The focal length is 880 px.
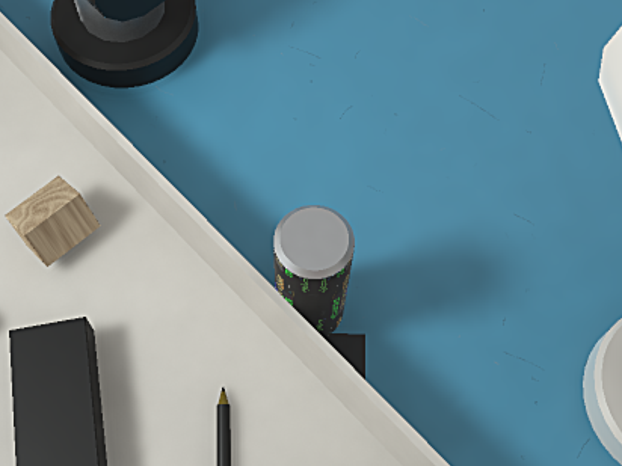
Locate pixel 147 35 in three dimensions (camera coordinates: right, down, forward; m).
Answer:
(-0.144, -0.174, 0.764)

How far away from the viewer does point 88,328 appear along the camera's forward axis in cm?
65.4

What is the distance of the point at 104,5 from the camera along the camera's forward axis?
26.34 inches

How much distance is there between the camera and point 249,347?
680mm

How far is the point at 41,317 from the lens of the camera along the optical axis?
26.98 inches

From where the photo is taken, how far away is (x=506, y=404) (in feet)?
2.199

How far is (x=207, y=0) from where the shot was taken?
82.5 cm

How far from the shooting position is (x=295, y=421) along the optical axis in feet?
2.156

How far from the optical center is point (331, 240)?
573 mm

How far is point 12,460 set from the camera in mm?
639
